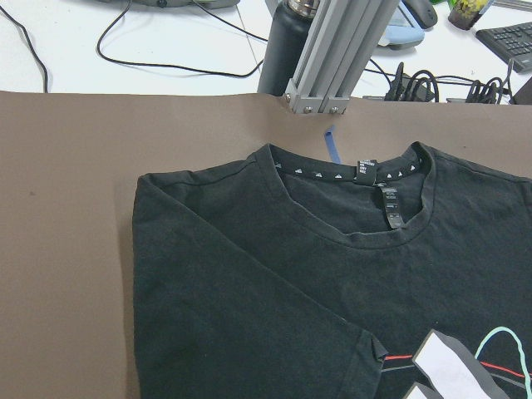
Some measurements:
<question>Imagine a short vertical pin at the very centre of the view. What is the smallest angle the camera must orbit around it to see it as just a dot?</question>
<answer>38°</answer>
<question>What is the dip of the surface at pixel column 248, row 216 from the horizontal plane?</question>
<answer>5°</answer>
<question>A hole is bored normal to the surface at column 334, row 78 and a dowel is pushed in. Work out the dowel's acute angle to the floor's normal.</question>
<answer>90°</answer>
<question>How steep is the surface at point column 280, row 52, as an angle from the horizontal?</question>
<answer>87°</answer>
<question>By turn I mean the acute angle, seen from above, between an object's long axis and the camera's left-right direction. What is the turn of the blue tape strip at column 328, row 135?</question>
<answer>85°</answer>
